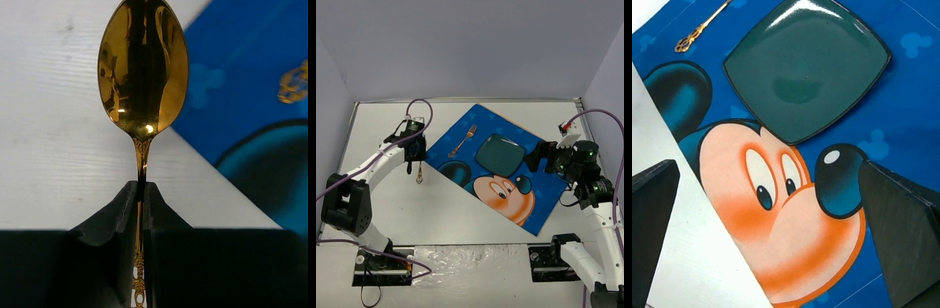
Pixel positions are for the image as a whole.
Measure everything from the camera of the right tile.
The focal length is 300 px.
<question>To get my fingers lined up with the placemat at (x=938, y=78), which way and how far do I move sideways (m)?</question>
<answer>right: 0.200m</answer>
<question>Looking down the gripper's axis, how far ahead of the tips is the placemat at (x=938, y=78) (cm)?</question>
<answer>18.9cm</answer>
